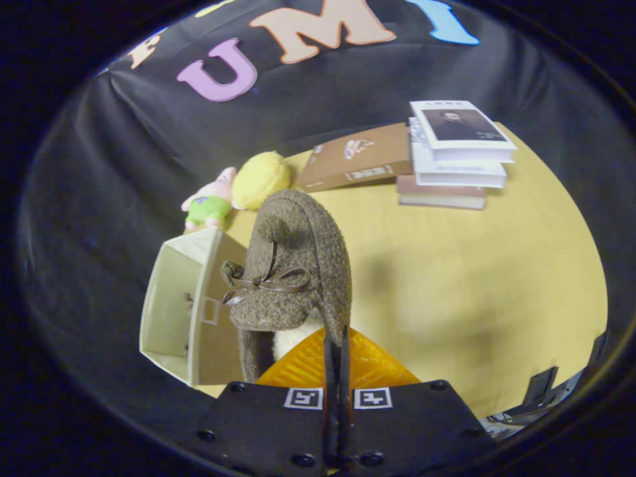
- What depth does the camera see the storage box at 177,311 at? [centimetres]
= 34.1
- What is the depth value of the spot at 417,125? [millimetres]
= 424
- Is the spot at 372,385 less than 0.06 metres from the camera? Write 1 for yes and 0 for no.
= 0
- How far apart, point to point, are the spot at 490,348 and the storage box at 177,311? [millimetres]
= 549
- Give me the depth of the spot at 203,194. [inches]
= 23.5
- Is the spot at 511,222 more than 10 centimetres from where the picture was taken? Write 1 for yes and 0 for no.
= 1
